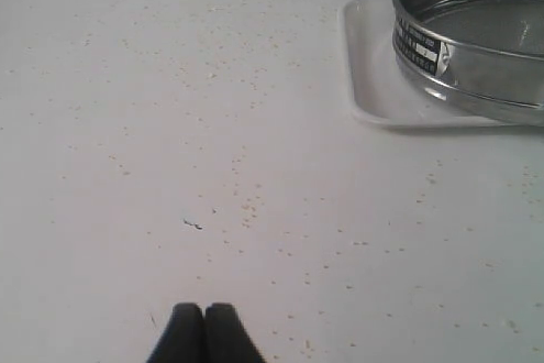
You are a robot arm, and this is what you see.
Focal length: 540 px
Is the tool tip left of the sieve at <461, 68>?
yep
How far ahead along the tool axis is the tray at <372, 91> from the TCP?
0.312 meters
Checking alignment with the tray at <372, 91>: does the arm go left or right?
right
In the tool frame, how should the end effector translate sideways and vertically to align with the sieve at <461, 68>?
0.168 meters right, 0.028 meters up
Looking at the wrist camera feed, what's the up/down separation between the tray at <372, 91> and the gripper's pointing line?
0.004 meters up
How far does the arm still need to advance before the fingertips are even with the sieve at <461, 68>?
0.254 meters
